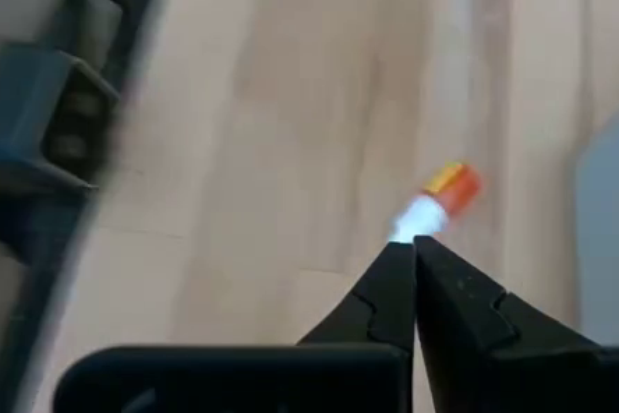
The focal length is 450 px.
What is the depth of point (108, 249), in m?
0.195
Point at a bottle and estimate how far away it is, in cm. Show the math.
Pixel: (452, 187)
Edge pixels: (420, 194), (448, 221)
Size in pixels = sqrt((448 - 420)**2 + (221 - 194)**2) = 39 px
Physical size ~ 1.9 cm
Distance = focal length * physical size / size in pixels = 450 * 1.9 / 39 = 21.9 cm
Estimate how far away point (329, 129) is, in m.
0.223
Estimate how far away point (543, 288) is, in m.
0.211
